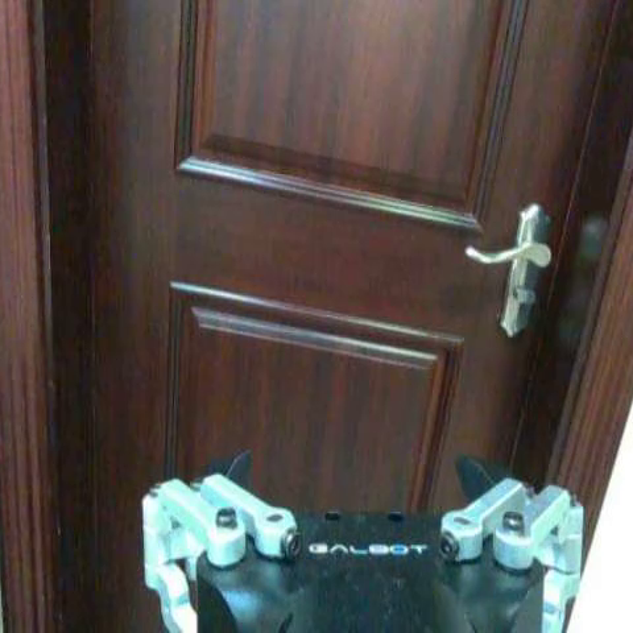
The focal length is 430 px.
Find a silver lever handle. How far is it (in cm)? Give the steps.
Location: (536, 253)
Opposite edges: (466, 251), (550, 255)
Span in the image = √((550 - 466)² + (255 - 251)²) = 84 px
True span ≈ 11.6 cm
Distance = focal length · true span / span in the image = 430 · 11.6 / 84 = 59.4 cm
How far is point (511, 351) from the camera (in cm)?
66.9
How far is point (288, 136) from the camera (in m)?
0.595
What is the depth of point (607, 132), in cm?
55.5
